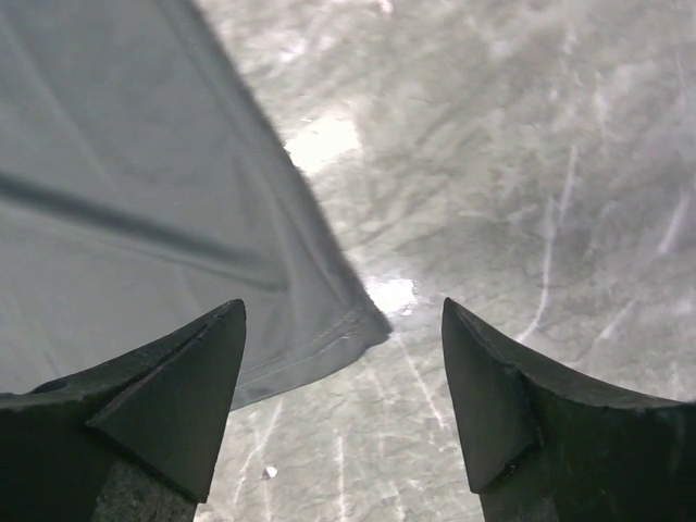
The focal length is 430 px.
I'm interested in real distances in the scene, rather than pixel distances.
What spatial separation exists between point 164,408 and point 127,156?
0.621ft

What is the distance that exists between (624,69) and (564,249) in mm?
74

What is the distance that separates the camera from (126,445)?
0.07m

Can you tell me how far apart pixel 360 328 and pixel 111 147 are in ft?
0.55

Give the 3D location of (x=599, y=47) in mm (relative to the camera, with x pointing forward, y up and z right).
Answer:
(164, 82, 94)

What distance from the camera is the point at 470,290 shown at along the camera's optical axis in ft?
0.66

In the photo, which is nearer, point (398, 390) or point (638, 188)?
point (638, 188)

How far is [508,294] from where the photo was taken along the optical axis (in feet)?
0.65

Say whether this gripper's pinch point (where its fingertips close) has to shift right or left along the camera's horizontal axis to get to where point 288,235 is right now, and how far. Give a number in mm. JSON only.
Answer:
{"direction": "left", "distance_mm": 29}

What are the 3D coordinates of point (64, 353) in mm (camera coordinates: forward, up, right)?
(286, -64, -197)

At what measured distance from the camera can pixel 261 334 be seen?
0.24 metres

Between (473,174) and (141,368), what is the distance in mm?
151

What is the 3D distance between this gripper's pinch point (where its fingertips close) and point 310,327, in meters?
0.09

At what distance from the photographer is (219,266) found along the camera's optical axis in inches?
9.26

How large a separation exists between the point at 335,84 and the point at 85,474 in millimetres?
174

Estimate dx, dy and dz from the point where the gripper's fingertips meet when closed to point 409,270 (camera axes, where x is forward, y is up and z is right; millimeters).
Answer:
(58, 13, 31)

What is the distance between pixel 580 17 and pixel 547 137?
45mm

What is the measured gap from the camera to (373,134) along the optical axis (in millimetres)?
195

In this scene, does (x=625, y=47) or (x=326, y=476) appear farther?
(x=326, y=476)

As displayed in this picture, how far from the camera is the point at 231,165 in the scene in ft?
0.71

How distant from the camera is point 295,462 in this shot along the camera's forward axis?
0.26 m

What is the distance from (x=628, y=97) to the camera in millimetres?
166

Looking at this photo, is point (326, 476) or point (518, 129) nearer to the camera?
point (518, 129)

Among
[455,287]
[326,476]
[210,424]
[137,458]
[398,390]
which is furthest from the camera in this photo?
[326,476]

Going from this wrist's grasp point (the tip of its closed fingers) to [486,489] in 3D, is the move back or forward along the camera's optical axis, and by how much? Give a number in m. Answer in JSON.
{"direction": "back", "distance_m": 0.053}

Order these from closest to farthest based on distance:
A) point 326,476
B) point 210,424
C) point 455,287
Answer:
point 210,424 → point 455,287 → point 326,476

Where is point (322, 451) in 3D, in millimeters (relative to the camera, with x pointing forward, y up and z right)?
(249, -113, -20)
